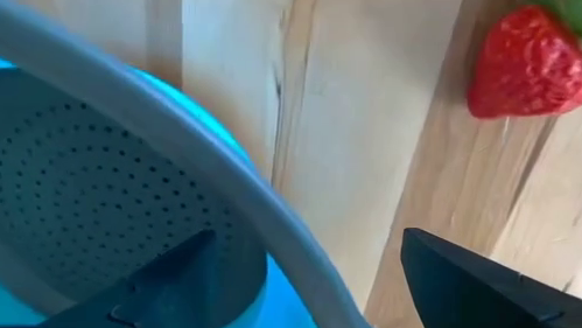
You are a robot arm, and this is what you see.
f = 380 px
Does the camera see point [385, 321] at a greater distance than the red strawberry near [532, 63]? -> Yes.
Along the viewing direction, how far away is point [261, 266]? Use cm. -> 15.6 cm.
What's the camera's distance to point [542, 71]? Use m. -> 0.100 m.
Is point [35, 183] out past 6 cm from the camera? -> Yes.
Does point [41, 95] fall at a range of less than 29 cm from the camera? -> Yes.
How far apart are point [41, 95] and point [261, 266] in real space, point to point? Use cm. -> 10.6 cm.
